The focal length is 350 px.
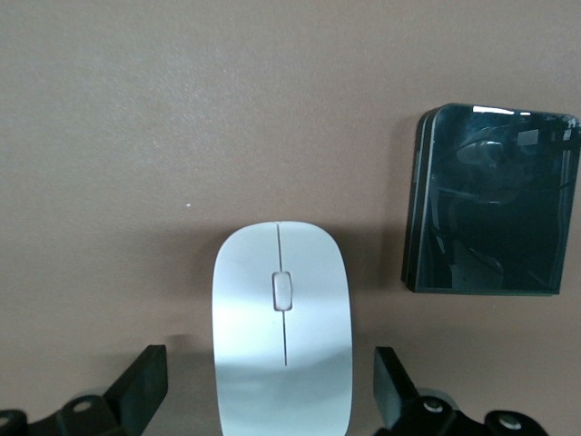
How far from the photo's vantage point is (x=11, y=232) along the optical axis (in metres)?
0.15

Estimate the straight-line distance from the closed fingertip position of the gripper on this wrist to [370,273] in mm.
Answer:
61

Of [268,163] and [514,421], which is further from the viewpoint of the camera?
[268,163]

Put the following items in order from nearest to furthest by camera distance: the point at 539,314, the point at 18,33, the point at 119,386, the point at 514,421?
the point at 514,421 < the point at 119,386 < the point at 18,33 < the point at 539,314

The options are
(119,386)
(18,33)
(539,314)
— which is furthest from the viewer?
(539,314)

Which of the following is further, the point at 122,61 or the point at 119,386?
the point at 122,61

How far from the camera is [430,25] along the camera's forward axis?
156 mm

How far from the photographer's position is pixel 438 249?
0.15 m

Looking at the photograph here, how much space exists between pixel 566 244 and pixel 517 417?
104 millimetres

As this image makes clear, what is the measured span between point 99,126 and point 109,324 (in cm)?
8.7

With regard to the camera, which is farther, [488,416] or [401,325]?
[401,325]

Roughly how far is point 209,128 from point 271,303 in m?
0.08

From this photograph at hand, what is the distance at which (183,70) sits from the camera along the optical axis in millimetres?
147

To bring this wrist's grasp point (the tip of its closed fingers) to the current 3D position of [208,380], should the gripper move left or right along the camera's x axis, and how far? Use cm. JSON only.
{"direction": "left", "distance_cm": 3.0}

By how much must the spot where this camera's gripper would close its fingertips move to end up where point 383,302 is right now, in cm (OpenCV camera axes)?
(5.4, -2.3, 0.7)

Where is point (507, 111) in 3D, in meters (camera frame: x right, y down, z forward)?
(0.093, -0.048, 0.152)

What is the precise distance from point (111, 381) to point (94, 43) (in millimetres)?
147

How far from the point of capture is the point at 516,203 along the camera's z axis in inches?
6.18

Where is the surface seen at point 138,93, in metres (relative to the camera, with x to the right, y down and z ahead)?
(-0.065, -0.054, 0.146)

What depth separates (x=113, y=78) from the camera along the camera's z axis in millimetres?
144

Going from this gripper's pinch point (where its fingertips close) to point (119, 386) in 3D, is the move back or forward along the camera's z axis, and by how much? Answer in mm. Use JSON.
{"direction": "back", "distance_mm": 47}

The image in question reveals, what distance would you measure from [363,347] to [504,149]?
0.11m

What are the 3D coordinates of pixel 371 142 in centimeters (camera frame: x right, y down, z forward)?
(3.6, -3.6, 16.0)

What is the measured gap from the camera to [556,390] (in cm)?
18.8

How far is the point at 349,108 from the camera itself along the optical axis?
15.7 cm

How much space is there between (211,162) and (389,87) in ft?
0.28

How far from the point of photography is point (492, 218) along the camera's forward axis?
6.16 inches
